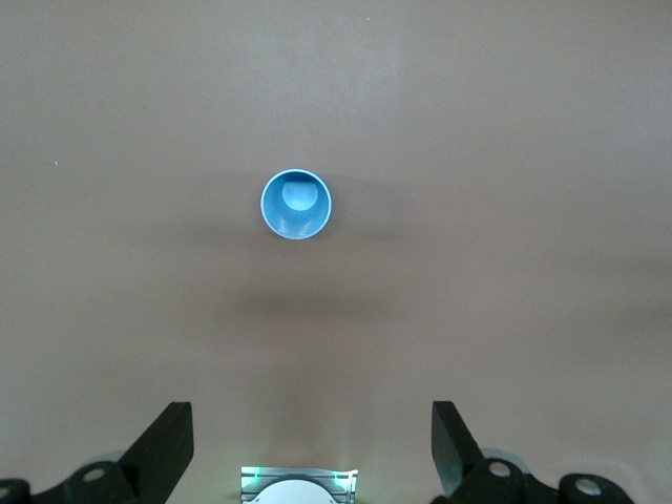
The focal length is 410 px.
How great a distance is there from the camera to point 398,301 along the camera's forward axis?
2.013 ft

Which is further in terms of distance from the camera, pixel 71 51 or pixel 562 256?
pixel 562 256

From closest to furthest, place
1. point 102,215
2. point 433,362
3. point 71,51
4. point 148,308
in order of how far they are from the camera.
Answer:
point 71,51 < point 102,215 < point 148,308 < point 433,362

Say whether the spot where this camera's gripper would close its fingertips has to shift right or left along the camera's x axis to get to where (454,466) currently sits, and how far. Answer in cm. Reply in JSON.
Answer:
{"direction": "right", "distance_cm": 4.5}

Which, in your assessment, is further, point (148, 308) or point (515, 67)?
point (148, 308)

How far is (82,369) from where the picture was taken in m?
0.622

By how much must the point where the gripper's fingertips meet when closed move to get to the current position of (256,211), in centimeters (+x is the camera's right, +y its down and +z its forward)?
(-10.3, -12.4, 39.6)

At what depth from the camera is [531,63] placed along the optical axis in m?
0.517

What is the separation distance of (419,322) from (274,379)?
9.65 inches

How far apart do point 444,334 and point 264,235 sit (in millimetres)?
315

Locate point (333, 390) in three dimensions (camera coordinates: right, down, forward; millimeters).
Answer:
(-10, 216, 657)

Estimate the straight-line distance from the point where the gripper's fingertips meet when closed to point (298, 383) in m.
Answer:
0.509

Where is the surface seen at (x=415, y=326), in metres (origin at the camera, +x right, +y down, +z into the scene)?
(0.117, 0.107, 0.627)

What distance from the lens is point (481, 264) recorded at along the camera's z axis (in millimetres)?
601

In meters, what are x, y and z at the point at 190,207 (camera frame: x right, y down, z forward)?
(-0.203, -0.067, 0.554)

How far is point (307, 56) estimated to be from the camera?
0.502 meters

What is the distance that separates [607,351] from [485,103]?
17.82 inches

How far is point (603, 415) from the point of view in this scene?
0.702m

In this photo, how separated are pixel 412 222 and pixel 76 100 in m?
0.462

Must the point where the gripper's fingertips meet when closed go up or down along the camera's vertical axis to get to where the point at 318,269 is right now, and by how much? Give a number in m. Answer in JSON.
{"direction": "up", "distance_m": 0.044}

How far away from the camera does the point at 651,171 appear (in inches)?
22.41

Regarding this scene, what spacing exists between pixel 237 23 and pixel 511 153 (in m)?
0.390

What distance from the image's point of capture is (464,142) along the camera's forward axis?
0.545 m

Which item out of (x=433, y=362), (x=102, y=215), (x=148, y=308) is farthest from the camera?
(x=433, y=362)

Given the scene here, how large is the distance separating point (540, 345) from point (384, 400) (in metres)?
0.266

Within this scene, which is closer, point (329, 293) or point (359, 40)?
point (359, 40)

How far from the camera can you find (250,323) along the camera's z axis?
61.3 centimetres
